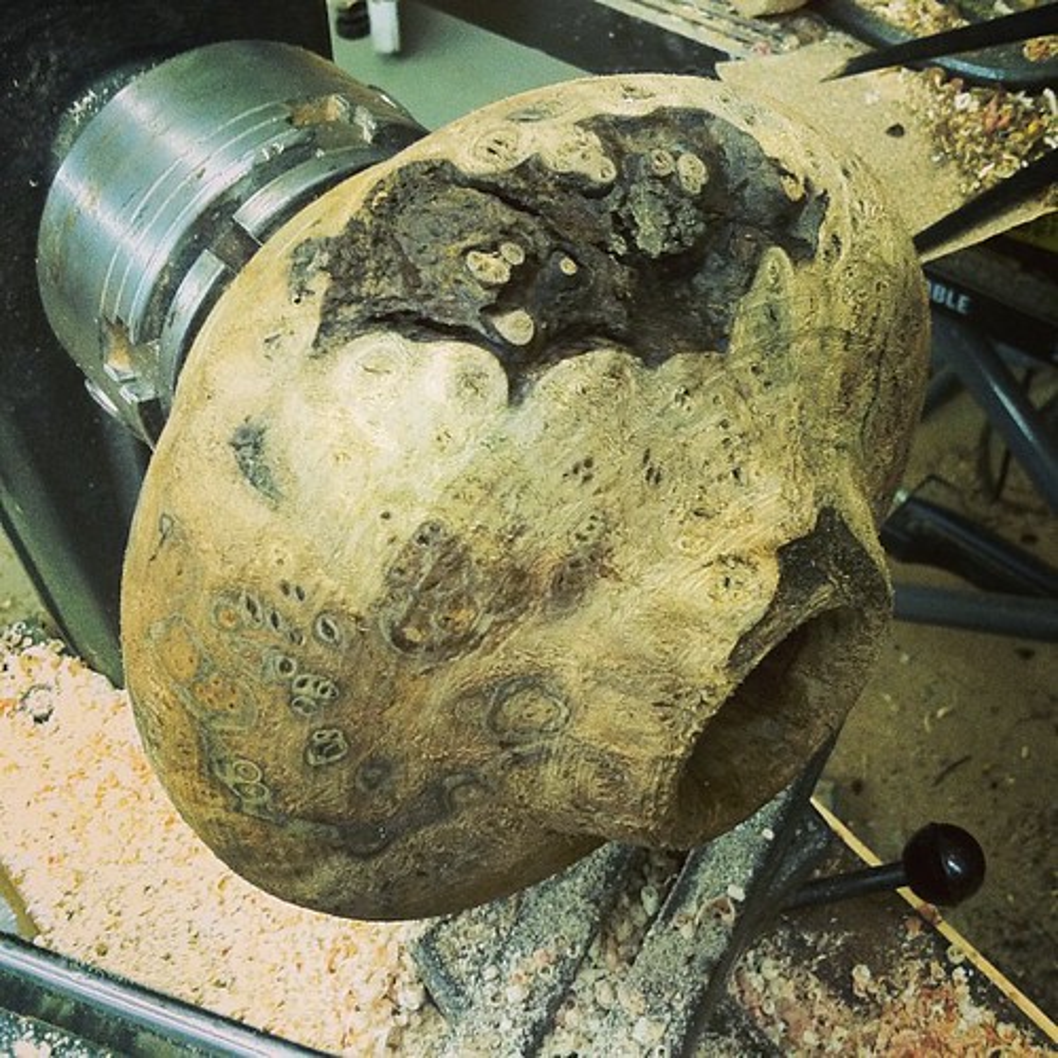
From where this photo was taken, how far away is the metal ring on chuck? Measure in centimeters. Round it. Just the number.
66
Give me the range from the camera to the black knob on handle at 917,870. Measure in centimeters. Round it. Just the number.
75
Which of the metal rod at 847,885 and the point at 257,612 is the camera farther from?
metal rod at 847,885
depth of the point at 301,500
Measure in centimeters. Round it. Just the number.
53
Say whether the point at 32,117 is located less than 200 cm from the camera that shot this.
Yes.
